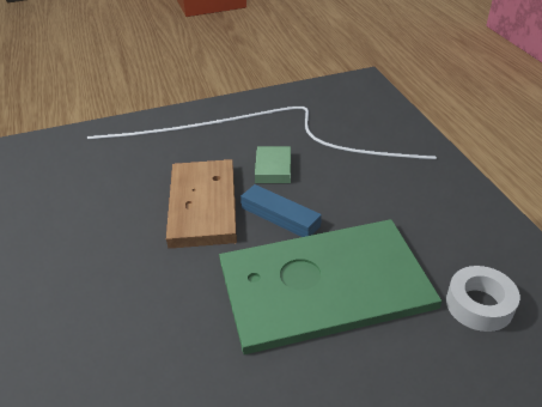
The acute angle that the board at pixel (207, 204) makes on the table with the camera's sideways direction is 85°.
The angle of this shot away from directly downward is 49°.
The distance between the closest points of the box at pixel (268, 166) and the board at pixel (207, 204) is 0.9 in.
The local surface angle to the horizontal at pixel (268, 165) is 0°.
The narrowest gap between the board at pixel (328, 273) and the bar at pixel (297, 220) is 0.2 in.
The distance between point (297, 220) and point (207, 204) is 3.7 in.
